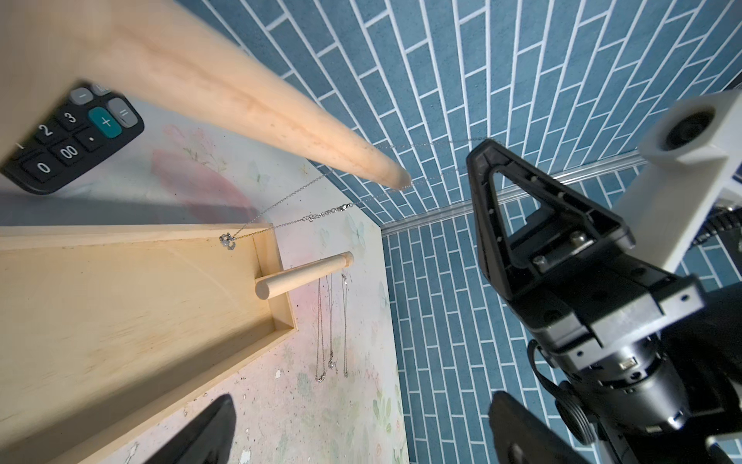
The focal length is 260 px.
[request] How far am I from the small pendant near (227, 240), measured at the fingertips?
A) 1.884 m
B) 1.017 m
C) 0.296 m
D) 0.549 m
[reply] C)
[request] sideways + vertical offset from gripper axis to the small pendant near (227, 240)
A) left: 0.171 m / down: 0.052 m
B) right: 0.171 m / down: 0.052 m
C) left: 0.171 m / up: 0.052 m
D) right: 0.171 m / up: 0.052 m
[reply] A)
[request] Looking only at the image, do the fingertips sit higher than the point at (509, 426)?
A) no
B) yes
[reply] B)
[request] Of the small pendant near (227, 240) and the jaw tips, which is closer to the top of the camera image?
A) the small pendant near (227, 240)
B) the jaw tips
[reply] A)
